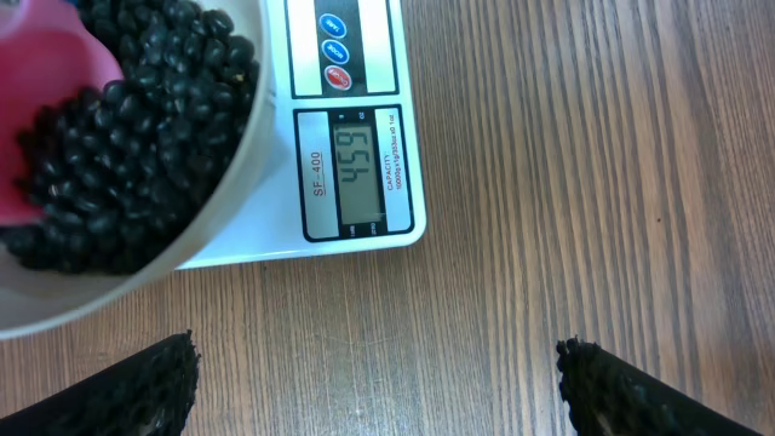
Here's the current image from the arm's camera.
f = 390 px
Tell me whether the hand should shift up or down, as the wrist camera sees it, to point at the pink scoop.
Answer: up
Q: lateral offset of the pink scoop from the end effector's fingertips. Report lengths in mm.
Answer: left 119
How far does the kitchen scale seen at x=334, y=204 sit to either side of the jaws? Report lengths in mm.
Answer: left 27
